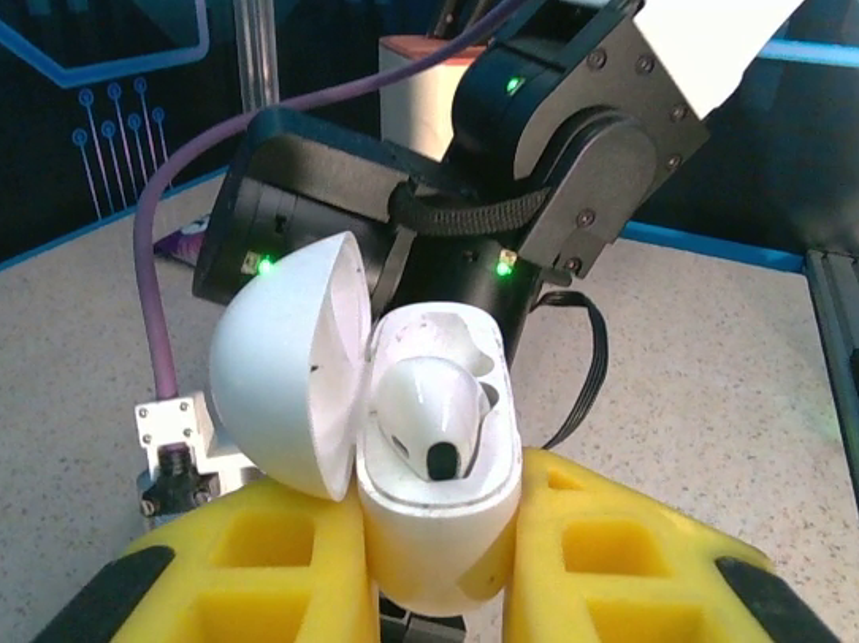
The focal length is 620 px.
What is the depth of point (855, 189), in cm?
63.9
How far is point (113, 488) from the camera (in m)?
0.355
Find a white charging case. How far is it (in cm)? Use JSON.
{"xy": [431, 518], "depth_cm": 6.5}
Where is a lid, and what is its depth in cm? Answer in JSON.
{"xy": [284, 360], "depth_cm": 6.5}
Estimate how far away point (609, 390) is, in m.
0.453
